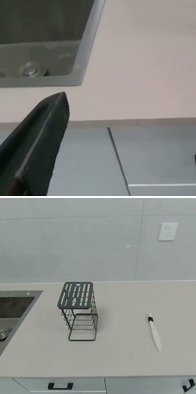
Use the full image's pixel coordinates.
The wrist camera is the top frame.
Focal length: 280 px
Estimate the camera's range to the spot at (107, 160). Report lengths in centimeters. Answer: about 48.9 cm
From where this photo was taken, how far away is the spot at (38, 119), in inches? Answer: about 4.3 in
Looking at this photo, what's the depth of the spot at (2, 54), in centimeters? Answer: about 86.4 cm
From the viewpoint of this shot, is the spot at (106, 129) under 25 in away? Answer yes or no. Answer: yes
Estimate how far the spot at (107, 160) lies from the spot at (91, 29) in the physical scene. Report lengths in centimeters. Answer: about 23.9 cm
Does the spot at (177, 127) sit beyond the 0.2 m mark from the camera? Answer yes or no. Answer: yes
